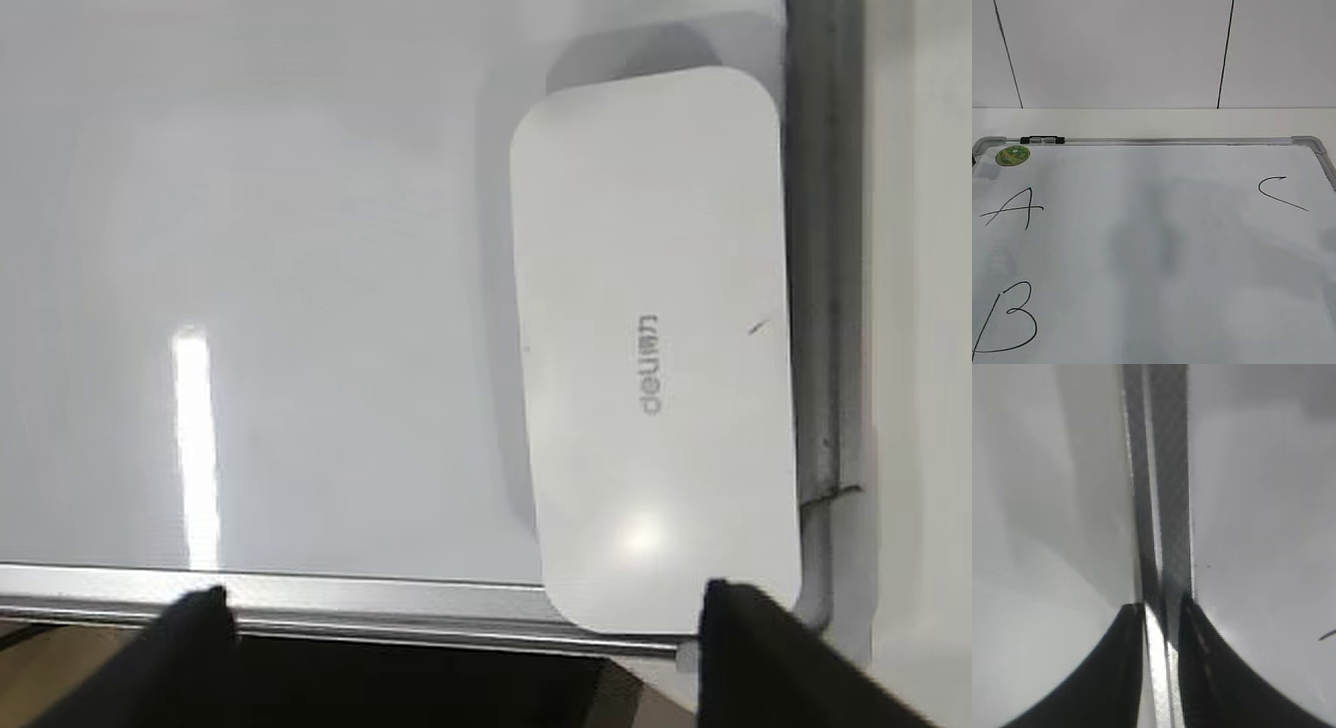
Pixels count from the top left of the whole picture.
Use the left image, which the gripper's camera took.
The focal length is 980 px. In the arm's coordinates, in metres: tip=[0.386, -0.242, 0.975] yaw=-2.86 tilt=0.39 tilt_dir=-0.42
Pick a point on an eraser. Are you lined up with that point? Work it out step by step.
Eraser: at (656, 340)
Where the gripper would land: (605, 459)
Offset right in the image ≈ 0.011 m
Offset up in the image ≈ 0.029 m
Image right, in the arm's axes = (cos(yaw), sin(yaw)) = (cos(-2.86), sin(-2.86)) = (-0.961, -0.278)
Image up, in the arm's axes = (-sin(yaw), cos(yaw)) = (0.278, -0.961)
Move = offset right * image right + offset up * image up = 0.011 * (-0.961, -0.278) + 0.029 * (0.278, -0.961) = (-0.003, -0.031) m
New position = tip + move = (0.386, -0.242) + (-0.003, -0.031) = (0.383, -0.273) m
Length of the move = sqrt((-0.003)^2 + (-0.031)^2) = 0.031 m
Lined up (within 0.02 m)? 0.031 >= 0.02, so no
